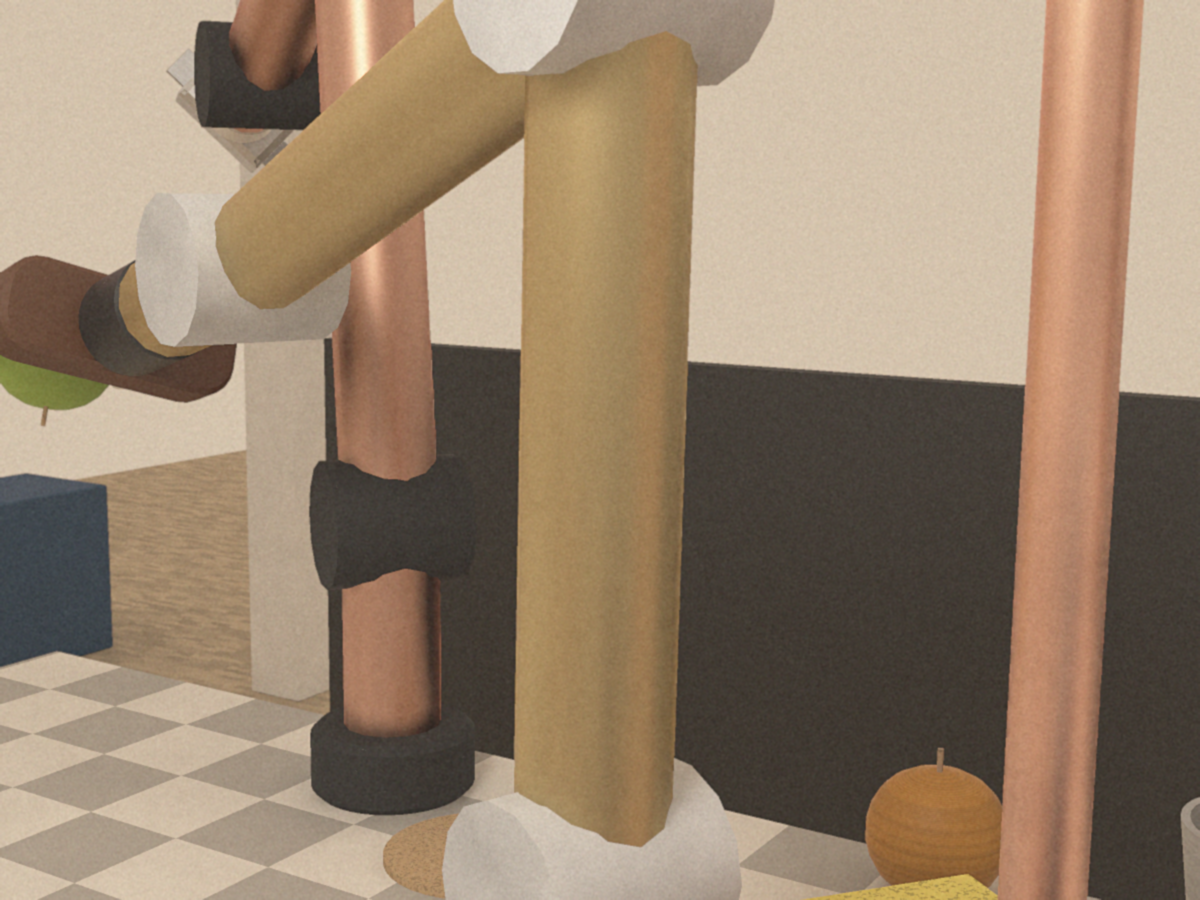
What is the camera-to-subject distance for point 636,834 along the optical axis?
1.481ft

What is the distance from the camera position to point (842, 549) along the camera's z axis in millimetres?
1023

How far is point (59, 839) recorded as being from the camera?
2.380ft

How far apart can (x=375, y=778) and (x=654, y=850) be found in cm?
32.5

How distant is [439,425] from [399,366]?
43.7 cm

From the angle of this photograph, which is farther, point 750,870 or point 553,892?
point 750,870

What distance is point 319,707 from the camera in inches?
125.94

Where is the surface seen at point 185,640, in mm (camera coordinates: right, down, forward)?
(-977, 449, 3675)

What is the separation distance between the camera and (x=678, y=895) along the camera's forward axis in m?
0.456

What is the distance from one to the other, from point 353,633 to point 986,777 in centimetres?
44.5

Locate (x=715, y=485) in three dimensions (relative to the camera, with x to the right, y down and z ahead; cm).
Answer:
(7.9, 2.4, 106.7)

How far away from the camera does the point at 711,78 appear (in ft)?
1.456

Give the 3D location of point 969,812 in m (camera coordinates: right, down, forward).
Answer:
(0.154, 0.151, 0.649)

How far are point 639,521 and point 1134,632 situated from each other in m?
0.589

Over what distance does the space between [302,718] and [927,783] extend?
1.288 ft

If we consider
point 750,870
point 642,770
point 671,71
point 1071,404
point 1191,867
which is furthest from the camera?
point 750,870

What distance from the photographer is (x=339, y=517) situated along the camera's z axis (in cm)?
73.3

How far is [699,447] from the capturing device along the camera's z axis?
107.0 cm

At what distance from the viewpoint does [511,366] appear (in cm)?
114.5

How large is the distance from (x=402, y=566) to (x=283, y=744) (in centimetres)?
16.7

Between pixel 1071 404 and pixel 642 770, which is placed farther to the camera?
pixel 642 770

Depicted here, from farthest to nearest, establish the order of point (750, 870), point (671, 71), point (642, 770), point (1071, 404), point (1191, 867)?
point (750, 870)
point (1191, 867)
point (642, 770)
point (671, 71)
point (1071, 404)

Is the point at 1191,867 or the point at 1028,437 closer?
the point at 1028,437
